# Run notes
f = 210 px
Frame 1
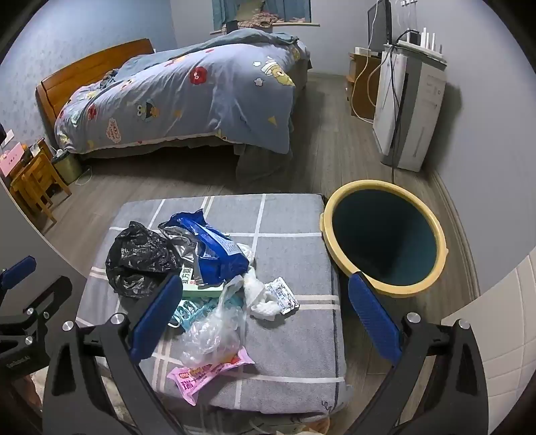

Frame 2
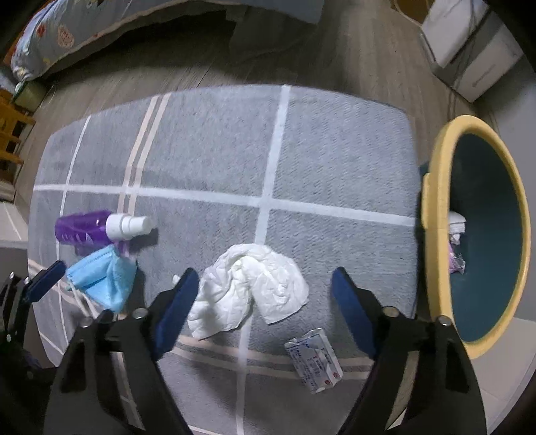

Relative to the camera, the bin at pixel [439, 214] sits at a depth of 4 in.
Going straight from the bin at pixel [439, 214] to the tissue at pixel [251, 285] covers 5 in.
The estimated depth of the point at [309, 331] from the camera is 5 in.
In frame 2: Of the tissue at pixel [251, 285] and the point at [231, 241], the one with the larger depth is the point at [231, 241].
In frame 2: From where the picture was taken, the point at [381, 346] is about 2 in away.
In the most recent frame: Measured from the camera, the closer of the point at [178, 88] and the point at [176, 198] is the point at [176, 198].
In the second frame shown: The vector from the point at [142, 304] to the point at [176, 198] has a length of 4 in.
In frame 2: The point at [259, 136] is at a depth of 6 in.
